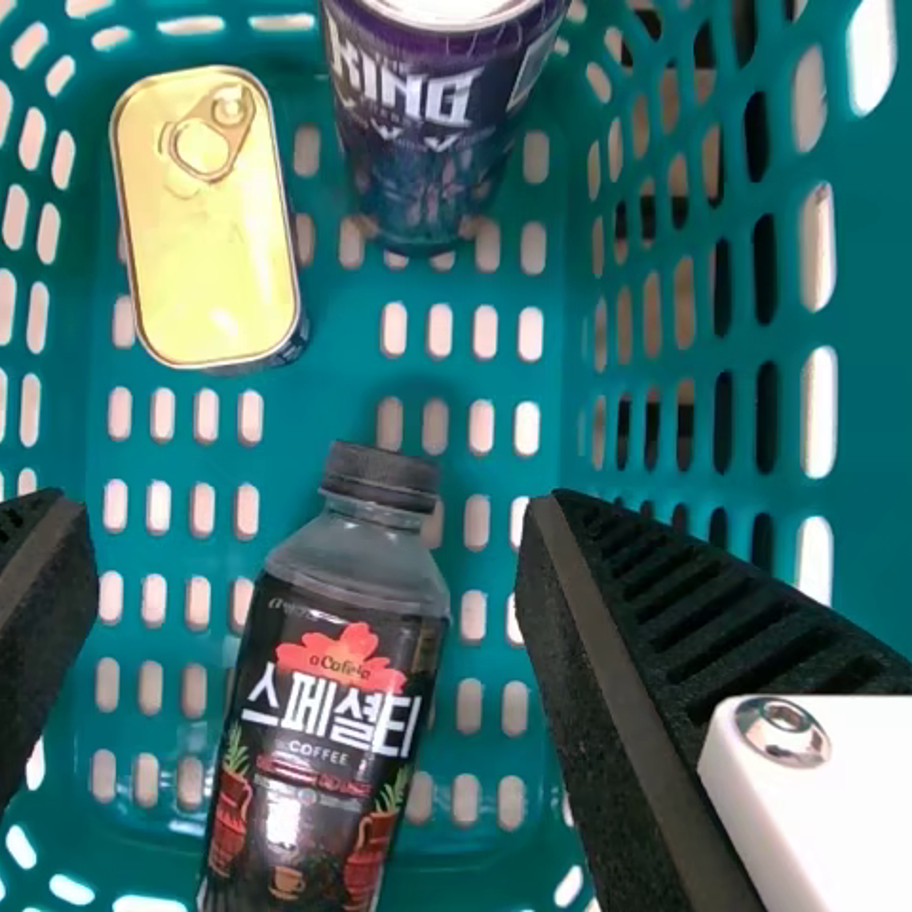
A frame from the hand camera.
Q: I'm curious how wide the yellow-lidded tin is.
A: 2.2 in
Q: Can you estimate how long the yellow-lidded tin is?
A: 4.0 in
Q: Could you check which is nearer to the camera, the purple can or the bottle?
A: The purple can
